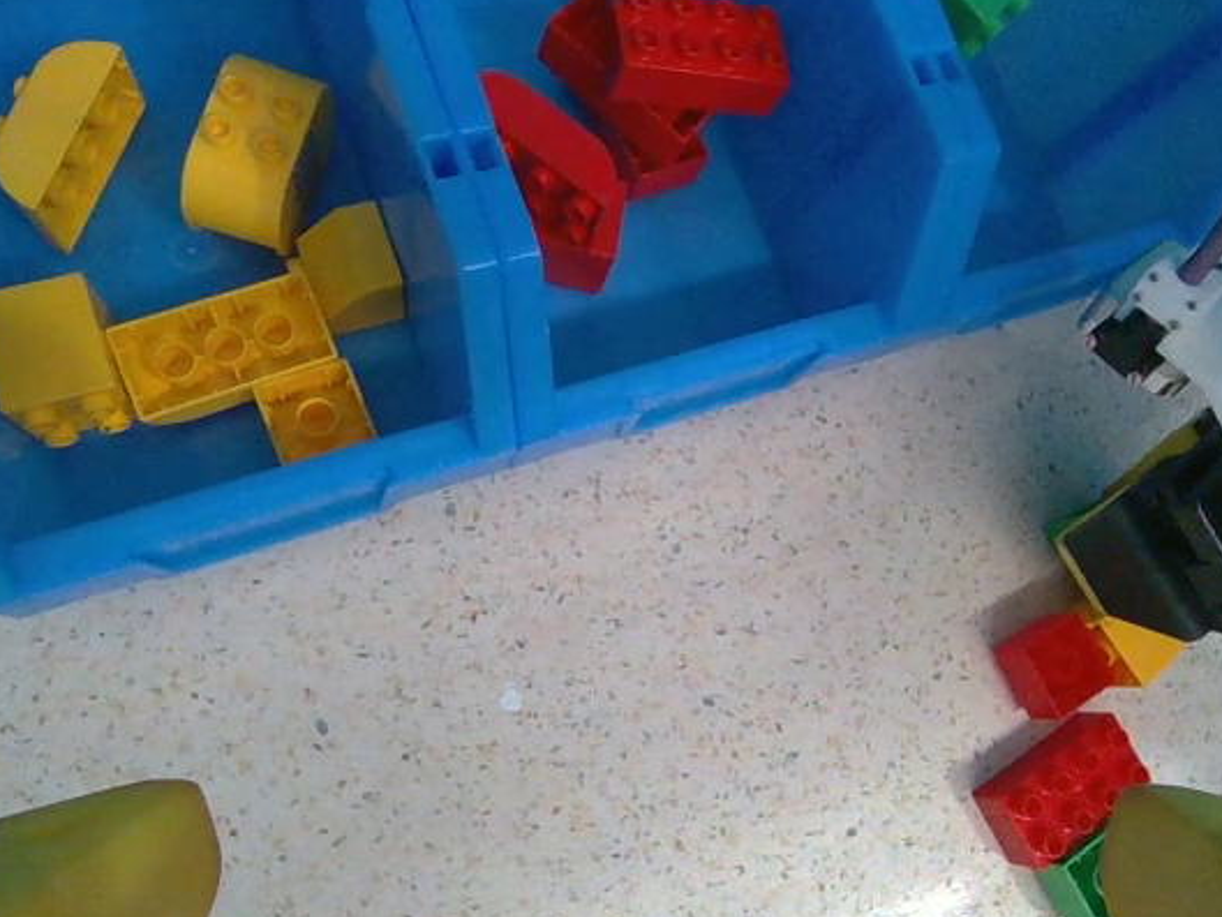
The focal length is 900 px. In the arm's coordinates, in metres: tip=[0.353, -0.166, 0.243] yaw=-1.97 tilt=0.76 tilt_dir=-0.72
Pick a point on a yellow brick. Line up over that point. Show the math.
Yellow brick: pixel (58, 144)
Going straight down, the gripper lands at: (466, 754)
Offset right in the image: about -0.142 m
Offset up in the image: about 0.187 m
Image right, in the arm's axes = (cos(yaw), sin(yaw)) = (cos(-1.97), sin(-1.97)) = (-0.389, -0.921)
Image up, in the arm's axes = (-sin(yaw), cos(yaw)) = (0.921, -0.389)
Move = offset right * image right + offset up * image up = -0.142 * (-0.389, -0.921) + 0.187 * (0.921, -0.389) = (0.227, 0.058) m
Goal = tip + move = (0.353, -0.166) + (0.227, 0.058) = (0.580, -0.108) m
Distance to move = sqrt(0.227^2 + 0.058^2) = 0.234 m
Already lined up (within 0.02 m)? 0.234 >= 0.02, so no
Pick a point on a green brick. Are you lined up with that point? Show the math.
Green brick: pixel (1070, 883)
Going straight down, the gripper lands at: (466, 754)
Offset right in the image: about 0.222 m
Offset up in the image: about -0.046 m
Image right, in the arm's axes = (cos(yaw), sin(yaw)) = (cos(-1.97), sin(-1.97)) = (-0.389, -0.921)
Image up, in the arm's axes = (-sin(yaw), cos(yaw)) = (0.921, -0.389)
Move = offset right * image right + offset up * image up = 0.222 * (-0.389, -0.921) + (-0.046) * (0.921, -0.389) = (-0.129, -0.187) m
Goal = tip + move = (0.353, -0.166) + (-0.129, -0.187) = (0.224, -0.353) m
Distance to move = sqrt((-0.129)^2 + (-0.187)^2) = 0.227 m
Lined up (within 0.02 m)? 0.227 >= 0.02, so no
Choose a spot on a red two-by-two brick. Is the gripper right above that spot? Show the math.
Red two-by-two brick: pixel (1045, 804)
Going straight down, the gripper lands at: (466, 754)
Offset right in the image: about 0.215 m
Offset up in the image: about -0.018 m
Image right, in the arm's axes = (cos(yaw), sin(yaw)) = (cos(-1.97), sin(-1.97)) = (-0.389, -0.921)
Image up, in the arm's axes = (-sin(yaw), cos(yaw)) = (0.921, -0.389)
Move = offset right * image right + offset up * image up = 0.215 * (-0.389, -0.921) + (-0.018) * (0.921, -0.389) = (-0.100, -0.191) m
Goal = tip + move = (0.353, -0.166) + (-0.100, -0.191) = (0.253, -0.357) m
Distance to move = sqrt((-0.100)^2 + (-0.191)^2) = 0.216 m
Lined up (within 0.02 m)? 0.216 >= 0.02, so no
